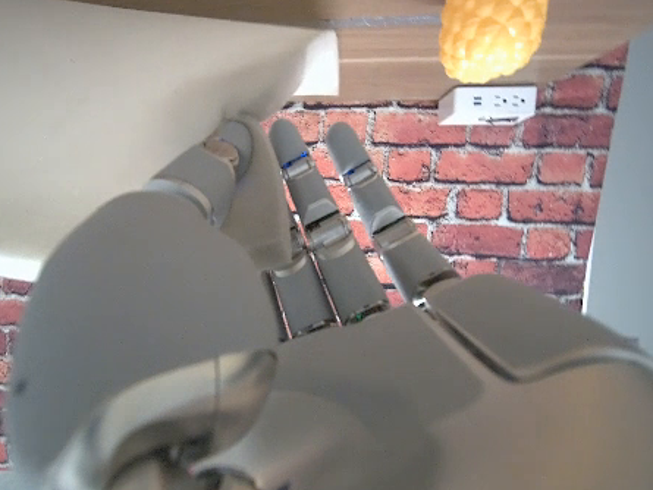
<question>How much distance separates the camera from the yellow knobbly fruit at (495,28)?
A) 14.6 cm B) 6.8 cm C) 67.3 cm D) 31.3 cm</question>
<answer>D</answer>
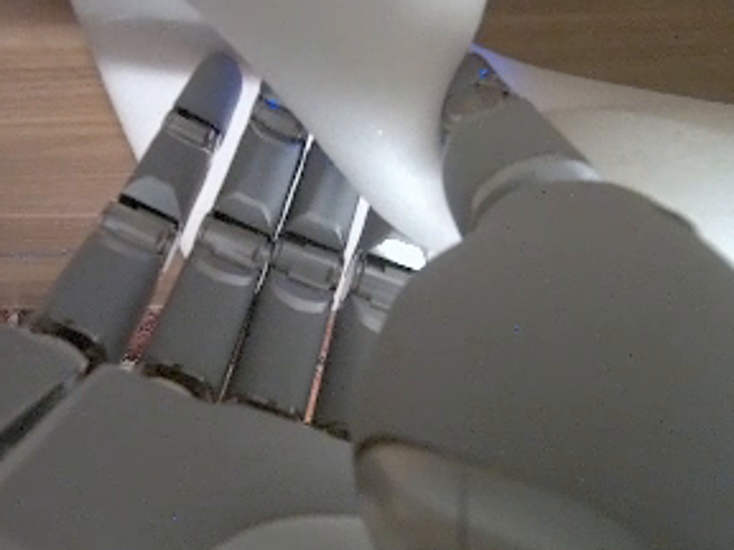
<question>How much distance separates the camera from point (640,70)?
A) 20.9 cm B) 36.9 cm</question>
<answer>A</answer>
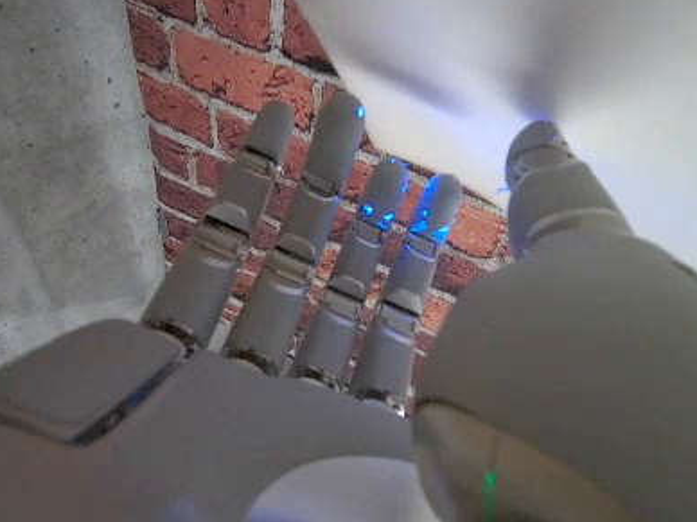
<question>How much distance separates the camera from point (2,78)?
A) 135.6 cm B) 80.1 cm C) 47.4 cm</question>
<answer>C</answer>
